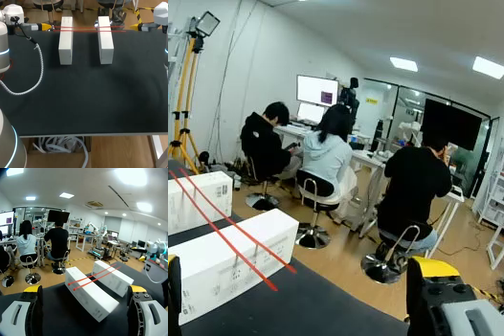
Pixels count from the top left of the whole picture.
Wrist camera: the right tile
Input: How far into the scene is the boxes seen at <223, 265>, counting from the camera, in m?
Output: About 0.217 m
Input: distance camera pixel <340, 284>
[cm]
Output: About 128.2 cm
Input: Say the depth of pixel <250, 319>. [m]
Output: About 0.233 m
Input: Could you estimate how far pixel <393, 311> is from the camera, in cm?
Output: About 111.9 cm
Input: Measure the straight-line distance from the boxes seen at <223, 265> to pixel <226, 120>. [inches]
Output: About 108.4 in
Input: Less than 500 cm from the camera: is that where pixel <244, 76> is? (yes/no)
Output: Yes
